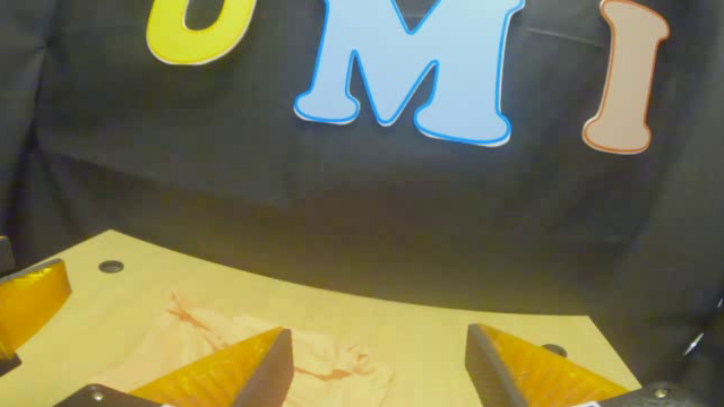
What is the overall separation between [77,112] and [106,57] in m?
0.169

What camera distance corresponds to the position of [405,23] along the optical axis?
491mm

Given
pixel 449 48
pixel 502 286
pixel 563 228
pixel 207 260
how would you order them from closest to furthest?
pixel 449 48 → pixel 563 228 → pixel 502 286 → pixel 207 260

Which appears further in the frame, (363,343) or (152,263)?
(152,263)

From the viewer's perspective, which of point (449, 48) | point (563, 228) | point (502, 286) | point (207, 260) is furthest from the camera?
point (207, 260)

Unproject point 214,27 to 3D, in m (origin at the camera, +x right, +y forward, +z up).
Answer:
(-0.279, 0.551, 0.362)

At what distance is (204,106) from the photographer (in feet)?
1.955

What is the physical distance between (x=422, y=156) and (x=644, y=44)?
451 millimetres

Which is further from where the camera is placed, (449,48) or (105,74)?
(105,74)

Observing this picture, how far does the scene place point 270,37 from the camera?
545 millimetres

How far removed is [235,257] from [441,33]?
0.588m

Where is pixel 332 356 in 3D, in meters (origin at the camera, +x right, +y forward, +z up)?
(-0.045, 0.476, -0.251)

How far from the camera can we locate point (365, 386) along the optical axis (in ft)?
1.392

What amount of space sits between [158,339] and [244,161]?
0.369m

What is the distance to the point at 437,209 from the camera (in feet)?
1.893

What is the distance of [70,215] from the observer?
70.1cm

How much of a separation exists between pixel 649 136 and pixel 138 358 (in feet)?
2.898

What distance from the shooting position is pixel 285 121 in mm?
576

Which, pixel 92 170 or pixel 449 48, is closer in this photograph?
pixel 449 48

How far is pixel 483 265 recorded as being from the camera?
23.77 inches

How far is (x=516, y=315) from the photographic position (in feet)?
2.041

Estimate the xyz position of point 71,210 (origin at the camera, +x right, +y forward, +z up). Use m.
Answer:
(-0.746, 0.700, -0.037)

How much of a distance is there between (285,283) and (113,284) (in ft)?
1.105
